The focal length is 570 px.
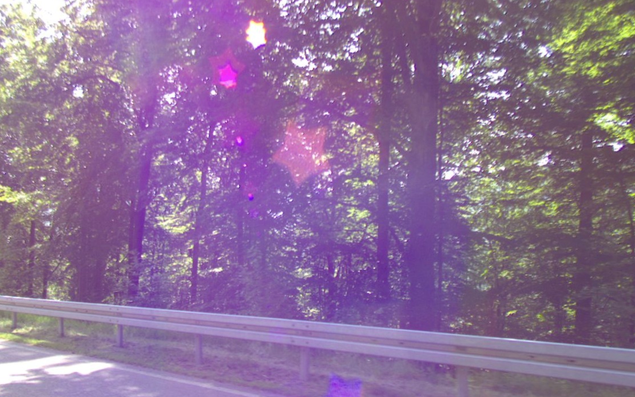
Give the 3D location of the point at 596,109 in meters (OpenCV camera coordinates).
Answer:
(7.59, -2.32, 16.82)

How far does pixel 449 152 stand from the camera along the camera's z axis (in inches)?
460

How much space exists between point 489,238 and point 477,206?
28.4 feet

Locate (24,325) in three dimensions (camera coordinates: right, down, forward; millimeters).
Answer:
(-7183, 3001, 13165)

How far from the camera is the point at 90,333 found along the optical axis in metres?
11.2

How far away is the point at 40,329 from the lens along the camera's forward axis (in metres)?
12.0

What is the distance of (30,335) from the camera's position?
1065 cm

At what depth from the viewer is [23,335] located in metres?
10.7

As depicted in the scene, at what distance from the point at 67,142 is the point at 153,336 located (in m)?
20.1

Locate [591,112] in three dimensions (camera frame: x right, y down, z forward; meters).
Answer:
(7.86, -2.36, 17.73)

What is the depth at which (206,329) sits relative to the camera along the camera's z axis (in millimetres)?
7824

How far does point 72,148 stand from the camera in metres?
30.2

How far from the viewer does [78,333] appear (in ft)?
36.0

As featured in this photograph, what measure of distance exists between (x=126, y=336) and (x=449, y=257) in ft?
52.2

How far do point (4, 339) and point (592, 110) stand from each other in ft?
52.2

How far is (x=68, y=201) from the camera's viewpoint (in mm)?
28588
